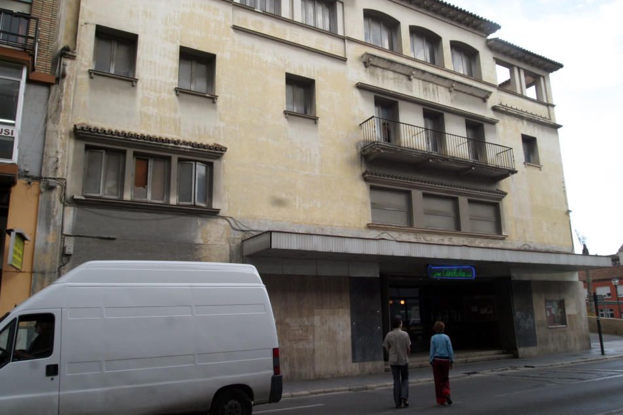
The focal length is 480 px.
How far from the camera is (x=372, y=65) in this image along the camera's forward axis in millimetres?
19609

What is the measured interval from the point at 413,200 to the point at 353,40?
272 inches

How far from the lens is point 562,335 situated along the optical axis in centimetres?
2243

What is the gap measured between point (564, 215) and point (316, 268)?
15.3m

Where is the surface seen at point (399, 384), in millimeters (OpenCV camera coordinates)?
(1810, 3632, 9842)

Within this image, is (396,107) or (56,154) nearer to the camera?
(56,154)

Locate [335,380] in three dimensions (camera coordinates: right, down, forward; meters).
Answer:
(0.76, 5.41, 15.03)

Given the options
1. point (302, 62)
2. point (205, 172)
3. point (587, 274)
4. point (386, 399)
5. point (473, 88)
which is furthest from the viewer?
point (587, 274)

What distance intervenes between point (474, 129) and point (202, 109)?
13365 millimetres

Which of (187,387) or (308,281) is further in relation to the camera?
(308,281)

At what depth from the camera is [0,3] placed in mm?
13197

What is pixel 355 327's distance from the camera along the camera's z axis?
16593mm

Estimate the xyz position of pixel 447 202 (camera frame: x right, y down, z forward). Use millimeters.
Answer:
(5790, -221, 20349)

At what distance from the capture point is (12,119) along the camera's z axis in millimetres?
12197

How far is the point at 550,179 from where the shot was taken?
2440 centimetres

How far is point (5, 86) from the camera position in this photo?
40.4 ft

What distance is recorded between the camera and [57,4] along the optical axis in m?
14.1

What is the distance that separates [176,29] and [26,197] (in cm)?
711

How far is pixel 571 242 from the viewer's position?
24.2 meters

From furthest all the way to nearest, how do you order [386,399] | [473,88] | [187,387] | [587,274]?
[587,274] > [473,88] > [386,399] > [187,387]

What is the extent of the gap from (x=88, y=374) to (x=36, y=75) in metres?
9.51

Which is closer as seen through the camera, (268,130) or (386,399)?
(386,399)

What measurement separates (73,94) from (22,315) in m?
8.51
